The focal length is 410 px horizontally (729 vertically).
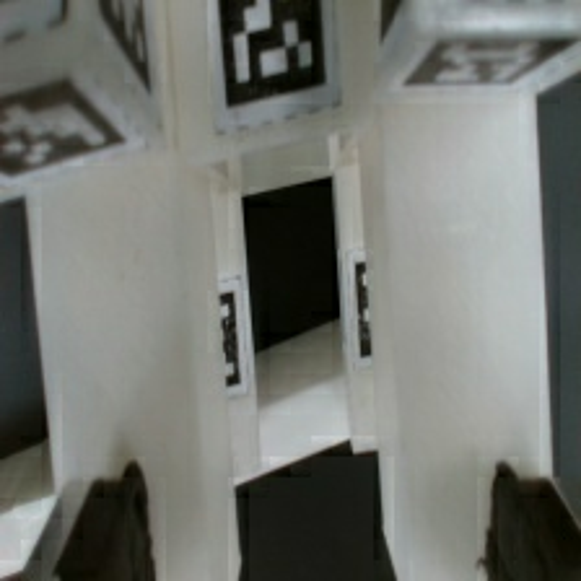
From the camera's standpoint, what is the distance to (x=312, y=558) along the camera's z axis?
241mm

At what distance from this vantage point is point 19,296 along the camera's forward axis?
7.82 inches

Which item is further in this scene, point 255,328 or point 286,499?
point 286,499

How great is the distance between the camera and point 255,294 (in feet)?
0.666

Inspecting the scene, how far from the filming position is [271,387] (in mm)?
192

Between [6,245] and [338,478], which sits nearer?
[6,245]

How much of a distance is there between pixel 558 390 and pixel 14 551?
283 mm

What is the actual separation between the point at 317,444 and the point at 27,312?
146 mm

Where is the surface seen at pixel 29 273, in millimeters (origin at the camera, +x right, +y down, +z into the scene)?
(-127, -3, 197)

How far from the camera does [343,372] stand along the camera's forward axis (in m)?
0.183

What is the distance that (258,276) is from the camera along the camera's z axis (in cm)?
20.1

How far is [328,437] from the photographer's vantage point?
0.192 m

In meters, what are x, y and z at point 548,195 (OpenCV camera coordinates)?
(0.123, -0.025, 0.199)

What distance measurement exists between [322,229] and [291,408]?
0.050m

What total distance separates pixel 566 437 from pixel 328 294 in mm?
146

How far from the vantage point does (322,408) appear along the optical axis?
0.188 meters

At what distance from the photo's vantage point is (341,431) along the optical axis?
19.1cm

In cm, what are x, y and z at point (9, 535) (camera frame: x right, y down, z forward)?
(-13.6, 6.7, 19.4)

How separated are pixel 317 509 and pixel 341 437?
0.053 meters

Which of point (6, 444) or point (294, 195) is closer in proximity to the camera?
point (294, 195)

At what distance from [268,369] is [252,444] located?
0.023 metres
